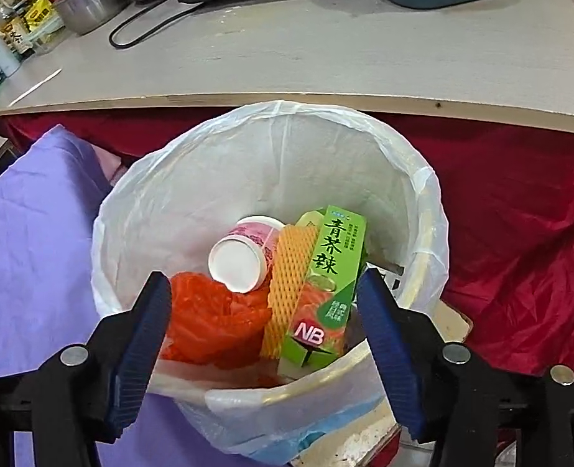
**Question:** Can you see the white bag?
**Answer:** Yes.

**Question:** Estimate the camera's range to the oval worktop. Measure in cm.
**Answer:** Not in frame.

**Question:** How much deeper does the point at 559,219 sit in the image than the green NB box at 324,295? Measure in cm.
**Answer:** 16.5cm.

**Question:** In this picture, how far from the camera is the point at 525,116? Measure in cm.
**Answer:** 22.9cm.

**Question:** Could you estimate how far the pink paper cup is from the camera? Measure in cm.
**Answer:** 32.6cm.

